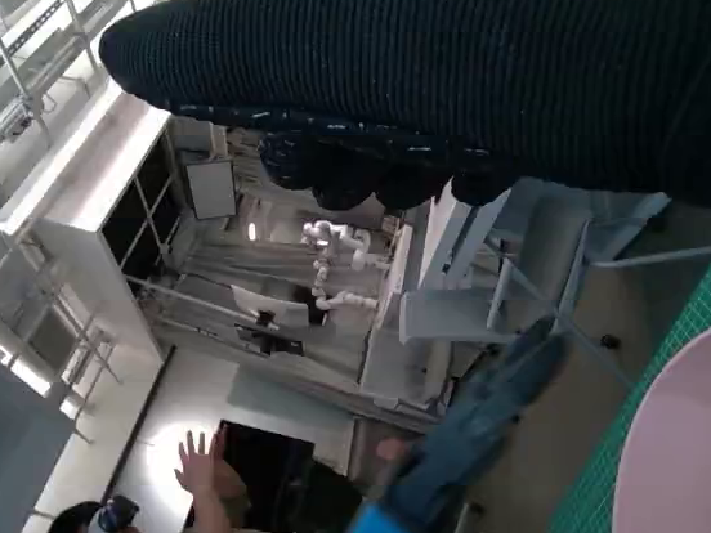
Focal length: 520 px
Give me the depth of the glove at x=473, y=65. approximately 8.1 cm
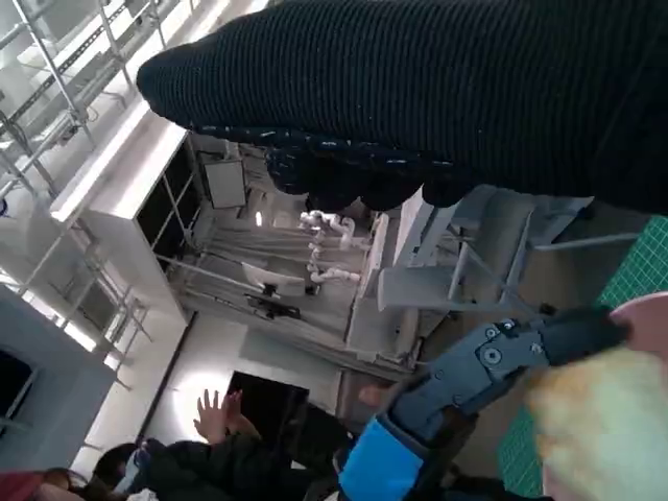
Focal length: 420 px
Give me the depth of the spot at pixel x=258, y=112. approximately 9.2 cm
